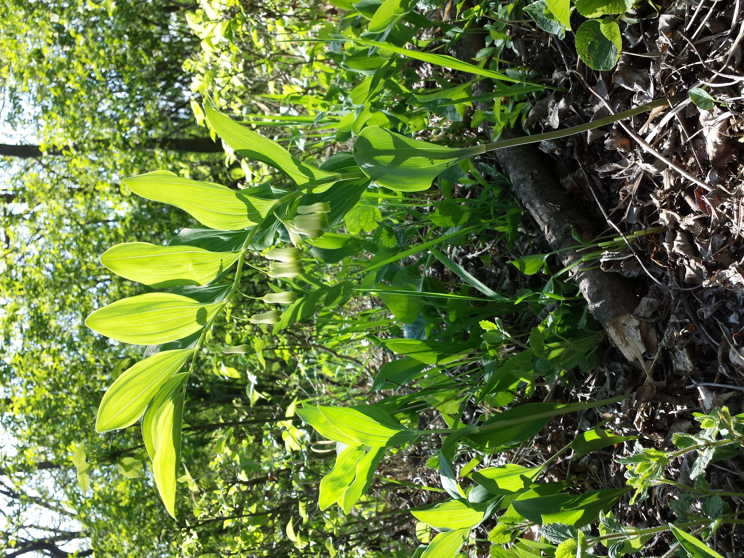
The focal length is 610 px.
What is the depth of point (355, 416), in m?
0.55
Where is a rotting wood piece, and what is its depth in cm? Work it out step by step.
Location: (562, 226)
Endpoints: (454, 43), (642, 362)
Size in pixels = √((642 - 454)² + (362 - 43)²) = 370 px
Actual size ≈ 37.7 cm
Distance from the camera = focal length × actual size / size in pixels = 610 × 37.7 / 370 = 62.2 cm
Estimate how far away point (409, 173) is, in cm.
47.9
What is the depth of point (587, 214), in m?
0.63
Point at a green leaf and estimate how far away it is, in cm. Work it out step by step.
Location: (443, 61)
Endpoints: (355, 40), (532, 83)
Size in pixels = √((532 - 355)² + (83 - 40)²) = 182 px
Actual size ≈ 15.7 cm
Distance from the camera = focal length × actual size / size in pixels = 610 × 15.7 / 182 = 52.6 cm
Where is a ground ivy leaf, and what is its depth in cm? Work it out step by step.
Location: (599, 43)
Endpoints: (596, 19), (602, 69)
Size in pixels = √((602 - 596)² + (69 - 19)²) = 50 px
Actual size ≈ 3.9 cm
Distance from the camera = focal length × actual size / size in pixels = 610 × 3.9 / 50 = 47.6 cm
